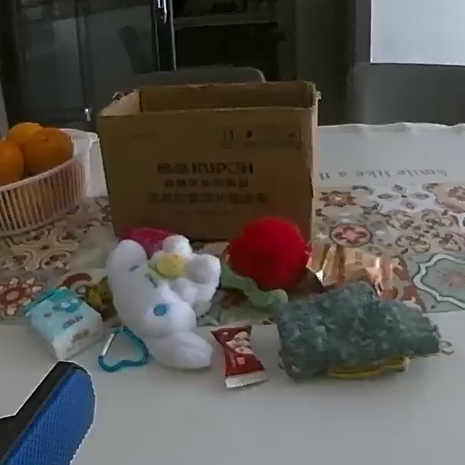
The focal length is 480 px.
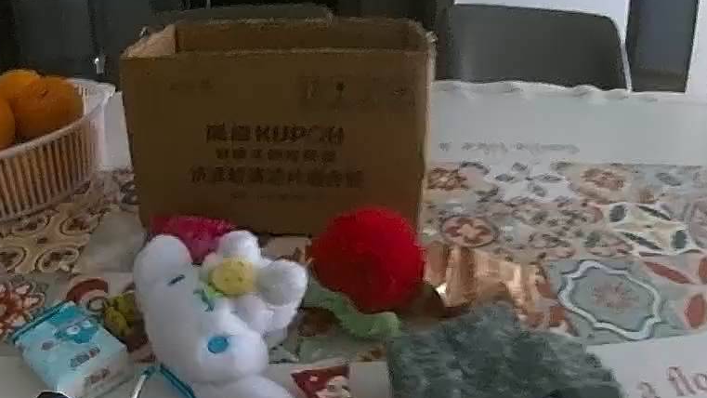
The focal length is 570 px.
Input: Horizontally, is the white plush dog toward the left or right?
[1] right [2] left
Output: 2
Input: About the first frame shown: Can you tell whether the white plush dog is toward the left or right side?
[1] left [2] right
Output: 1
